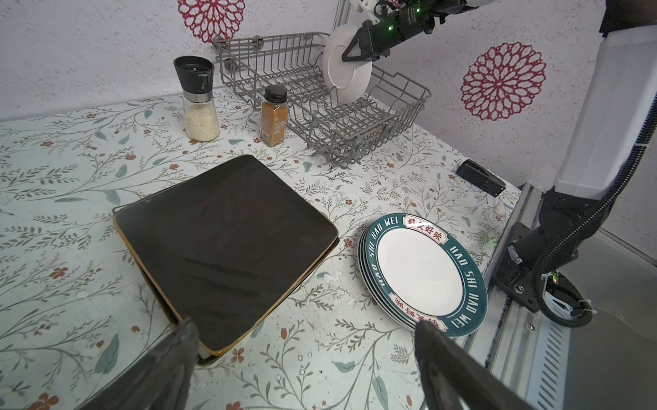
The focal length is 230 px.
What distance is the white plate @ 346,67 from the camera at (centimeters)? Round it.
~62 cm.
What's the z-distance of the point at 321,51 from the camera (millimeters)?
~850 mm.
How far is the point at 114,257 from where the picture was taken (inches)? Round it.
~12 in.
